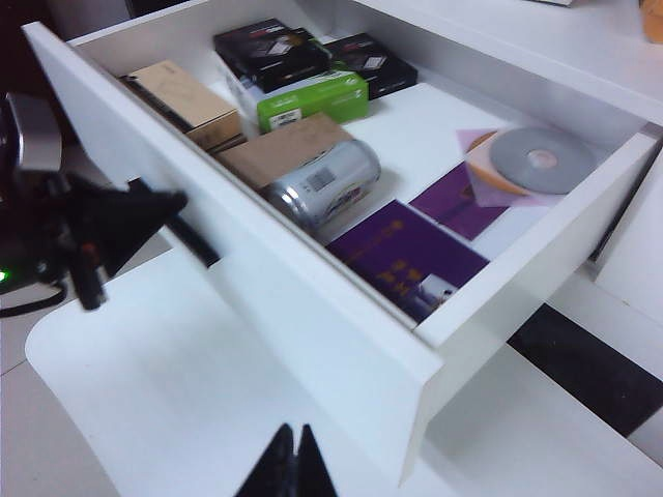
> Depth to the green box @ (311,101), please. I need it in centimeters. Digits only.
57.9
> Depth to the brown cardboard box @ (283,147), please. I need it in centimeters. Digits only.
54.7
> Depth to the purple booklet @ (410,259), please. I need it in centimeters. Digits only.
46.0
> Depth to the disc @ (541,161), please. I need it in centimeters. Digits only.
50.4
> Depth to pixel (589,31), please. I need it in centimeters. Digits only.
45.6
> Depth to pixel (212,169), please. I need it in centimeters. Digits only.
36.1
